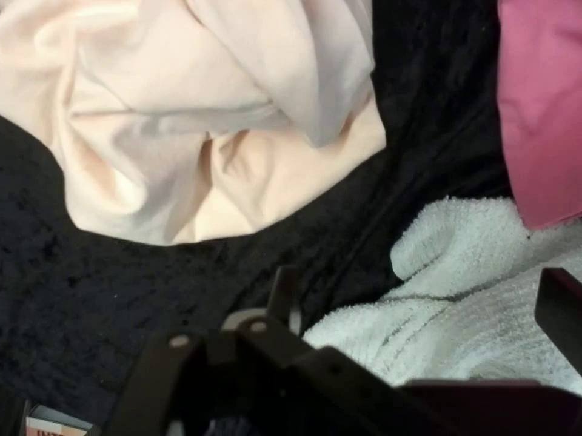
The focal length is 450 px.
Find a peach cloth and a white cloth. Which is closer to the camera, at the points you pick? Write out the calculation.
Peach cloth: pixel (196, 100), depth ≈ 16.4 cm
White cloth: pixel (448, 329), depth ≈ 26.0 cm
Comparison: 16.4 < 26.0
Closer: peach cloth
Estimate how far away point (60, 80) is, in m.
0.206
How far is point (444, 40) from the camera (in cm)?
23.1
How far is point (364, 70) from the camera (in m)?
0.194
